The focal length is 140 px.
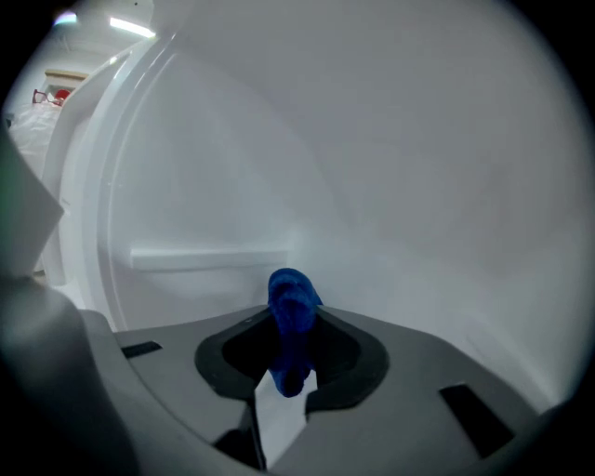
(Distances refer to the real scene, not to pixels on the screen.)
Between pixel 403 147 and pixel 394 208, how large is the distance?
0.190 feet

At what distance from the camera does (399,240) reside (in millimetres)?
101

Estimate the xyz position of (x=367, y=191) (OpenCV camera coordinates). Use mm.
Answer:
(62, -40, 116)

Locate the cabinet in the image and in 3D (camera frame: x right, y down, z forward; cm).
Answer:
(390, 167), at (8.1, -6.0, 10.3)

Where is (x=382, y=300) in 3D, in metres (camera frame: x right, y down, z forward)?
(0.072, 0.056, 0.104)

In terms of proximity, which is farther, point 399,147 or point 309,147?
point 309,147

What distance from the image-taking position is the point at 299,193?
15.0cm

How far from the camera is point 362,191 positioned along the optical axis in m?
0.118

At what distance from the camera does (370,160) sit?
113mm

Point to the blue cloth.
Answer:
[293, 296]

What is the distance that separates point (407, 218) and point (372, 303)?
0.079m

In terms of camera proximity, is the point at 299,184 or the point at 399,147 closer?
the point at 399,147

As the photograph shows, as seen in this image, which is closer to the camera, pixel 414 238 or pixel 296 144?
pixel 414 238

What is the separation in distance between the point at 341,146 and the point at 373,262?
117 millimetres

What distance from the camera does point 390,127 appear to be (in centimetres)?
9.9

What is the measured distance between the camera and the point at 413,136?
8.8 cm

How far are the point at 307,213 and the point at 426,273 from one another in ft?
0.402

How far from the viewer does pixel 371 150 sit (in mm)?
111

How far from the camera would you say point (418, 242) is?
92mm
